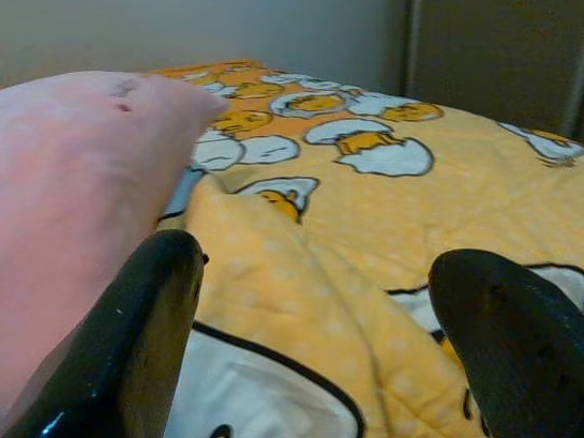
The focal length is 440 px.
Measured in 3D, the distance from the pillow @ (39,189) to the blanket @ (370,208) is 12.4 inches.
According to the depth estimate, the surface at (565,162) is 21.5 inches from the camera.
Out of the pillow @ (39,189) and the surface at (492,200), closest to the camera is the pillow @ (39,189).
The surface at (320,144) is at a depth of 25.5 inches.
